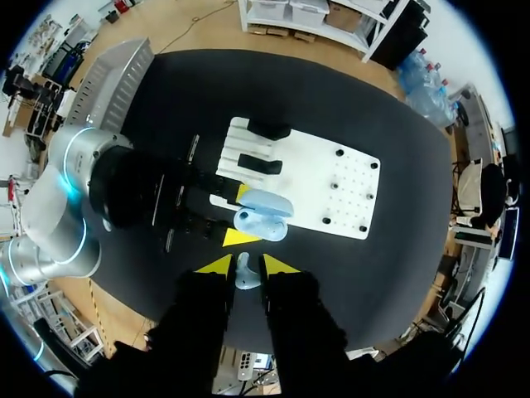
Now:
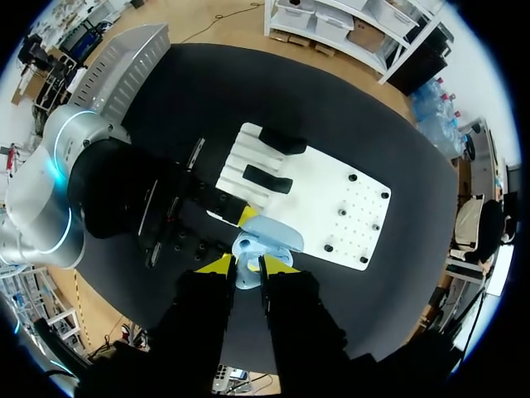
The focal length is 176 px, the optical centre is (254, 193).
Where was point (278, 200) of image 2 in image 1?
[272, 181]
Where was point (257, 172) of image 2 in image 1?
[250, 159]
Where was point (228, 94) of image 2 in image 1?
[215, 94]
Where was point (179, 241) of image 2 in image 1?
[188, 224]
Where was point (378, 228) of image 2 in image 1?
[373, 197]
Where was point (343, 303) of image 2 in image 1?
[350, 274]
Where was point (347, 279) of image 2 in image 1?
[350, 250]
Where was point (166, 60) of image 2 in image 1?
[152, 71]
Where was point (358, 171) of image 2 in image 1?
[344, 146]
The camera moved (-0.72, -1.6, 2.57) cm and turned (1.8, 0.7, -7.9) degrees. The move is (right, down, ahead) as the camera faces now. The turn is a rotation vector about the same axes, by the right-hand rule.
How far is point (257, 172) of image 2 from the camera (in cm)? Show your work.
Match in image 1: (250, 159)
Lens distortion: small
Without the rotation = (250, 159) rotated by (-1.8, -0.7, 7.9) degrees = (252, 164)
Shift in y = 164 - 172 = -8 px, too small to triangulate
Depth: about 23.6 cm
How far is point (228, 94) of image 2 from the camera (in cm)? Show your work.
Match in image 1: (215, 94)
Lens distortion: too large to triangulate
Depth: about 27.5 cm
